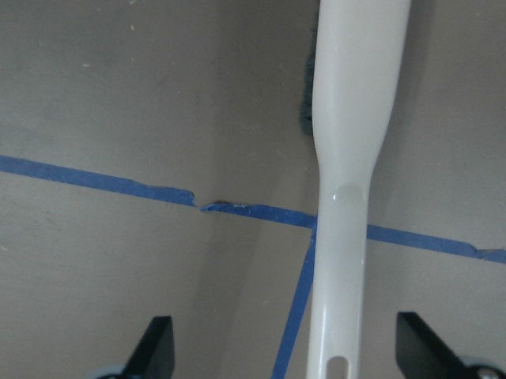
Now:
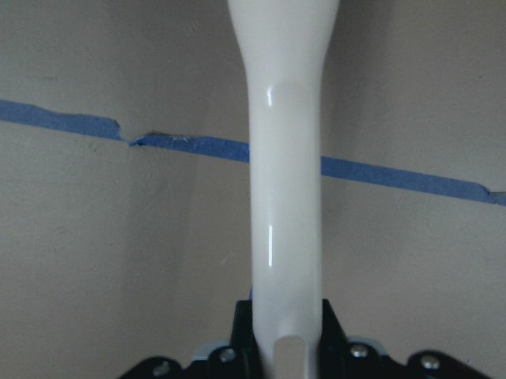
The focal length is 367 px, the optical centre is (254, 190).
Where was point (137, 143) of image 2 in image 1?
[206, 209]
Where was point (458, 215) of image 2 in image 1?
[452, 267]
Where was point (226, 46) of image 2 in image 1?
[278, 141]
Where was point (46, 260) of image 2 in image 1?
[122, 300]
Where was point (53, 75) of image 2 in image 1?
[149, 159]
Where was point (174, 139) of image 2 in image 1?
[234, 206]
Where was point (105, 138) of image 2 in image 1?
[182, 205]
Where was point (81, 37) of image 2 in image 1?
[173, 133]
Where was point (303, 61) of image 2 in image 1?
[345, 167]
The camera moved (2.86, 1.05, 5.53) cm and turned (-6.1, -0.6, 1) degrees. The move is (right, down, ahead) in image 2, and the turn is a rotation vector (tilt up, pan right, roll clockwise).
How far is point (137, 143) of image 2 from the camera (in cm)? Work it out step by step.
Same point in image 1: (206, 209)
Lens distortion: small
Corrected for the turn = (206, 209) rotated by (6.1, 0.6, -1) degrees = (210, 171)
Disparity in x = 210 - 137 = 73 px
Pixels from centre = 210 - 254 = -44 px
Depth = (focal length * move right - pixels from centre * move ahead) / disparity = (367 * 2.86 - (-44) * 5.53) / 73 = (1049.62 - (-243.32)) / 73 = 1292.94 / 73 = 17.7 cm
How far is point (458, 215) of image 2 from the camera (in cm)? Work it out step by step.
Same point in image 1: (452, 267)
Lens distortion: small
Corrected for the turn = (452, 267) rotated by (6.1, 0.6, -1) degrees = (455, 224)
Disparity in y = 224 - 215 = 9 px, too small to triangulate
Estimated depth: about 19.8 cm
